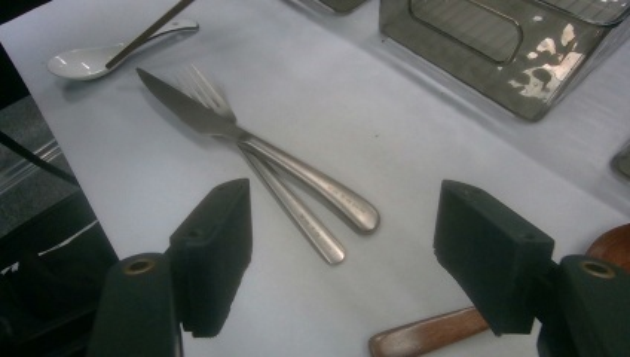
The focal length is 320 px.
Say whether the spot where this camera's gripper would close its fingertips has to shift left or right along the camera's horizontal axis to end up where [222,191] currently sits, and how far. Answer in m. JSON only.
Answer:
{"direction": "left", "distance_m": 0.035}

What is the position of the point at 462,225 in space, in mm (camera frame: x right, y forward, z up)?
(40, 87, -12)

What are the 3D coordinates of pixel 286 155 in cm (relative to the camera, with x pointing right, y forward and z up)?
(-1.9, 22.7, 1.7)

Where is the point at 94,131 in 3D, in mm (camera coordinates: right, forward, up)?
(-184, 269, 40)

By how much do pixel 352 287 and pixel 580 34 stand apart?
0.585ft

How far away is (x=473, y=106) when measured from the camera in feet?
0.770

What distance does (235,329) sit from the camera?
18.2cm

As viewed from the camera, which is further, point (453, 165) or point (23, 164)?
point (23, 164)

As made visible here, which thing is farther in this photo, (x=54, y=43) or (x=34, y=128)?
(x=34, y=128)

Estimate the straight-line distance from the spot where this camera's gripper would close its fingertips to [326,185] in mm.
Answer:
102

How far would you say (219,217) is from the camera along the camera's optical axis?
78 mm

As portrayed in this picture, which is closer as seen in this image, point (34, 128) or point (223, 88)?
point (223, 88)

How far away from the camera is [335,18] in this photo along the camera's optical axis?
30.0 centimetres

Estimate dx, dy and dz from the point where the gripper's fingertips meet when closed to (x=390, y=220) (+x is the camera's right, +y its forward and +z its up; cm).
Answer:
(3.9, 8.9, -1.7)

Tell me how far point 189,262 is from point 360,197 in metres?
0.152

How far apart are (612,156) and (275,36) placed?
0.891ft

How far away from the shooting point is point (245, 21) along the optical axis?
1.032ft

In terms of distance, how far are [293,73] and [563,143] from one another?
0.668 feet

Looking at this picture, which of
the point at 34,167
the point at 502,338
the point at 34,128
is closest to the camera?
the point at 502,338

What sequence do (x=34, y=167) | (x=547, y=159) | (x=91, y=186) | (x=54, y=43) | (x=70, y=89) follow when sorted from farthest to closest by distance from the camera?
1. (x=34, y=167)
2. (x=54, y=43)
3. (x=70, y=89)
4. (x=91, y=186)
5. (x=547, y=159)

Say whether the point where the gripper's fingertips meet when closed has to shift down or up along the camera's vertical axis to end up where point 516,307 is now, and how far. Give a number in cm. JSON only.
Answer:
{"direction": "down", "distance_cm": 2.0}

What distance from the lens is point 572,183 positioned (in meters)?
0.198

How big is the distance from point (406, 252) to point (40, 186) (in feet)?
4.596

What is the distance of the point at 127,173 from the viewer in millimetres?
244

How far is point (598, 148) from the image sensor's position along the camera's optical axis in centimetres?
20.7

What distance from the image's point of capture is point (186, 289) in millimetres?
69

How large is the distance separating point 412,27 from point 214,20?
0.195 metres
